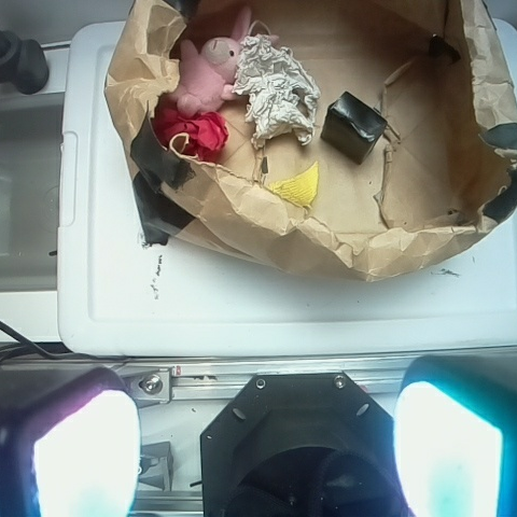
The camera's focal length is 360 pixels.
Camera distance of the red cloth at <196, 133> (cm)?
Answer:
25.8 cm.
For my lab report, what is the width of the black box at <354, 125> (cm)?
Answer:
4.3 cm.
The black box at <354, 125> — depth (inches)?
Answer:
10.0 in.
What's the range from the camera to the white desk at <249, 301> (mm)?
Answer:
279 mm.
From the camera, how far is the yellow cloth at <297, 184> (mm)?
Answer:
271 mm.
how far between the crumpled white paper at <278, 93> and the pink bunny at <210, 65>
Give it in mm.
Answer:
59 mm.
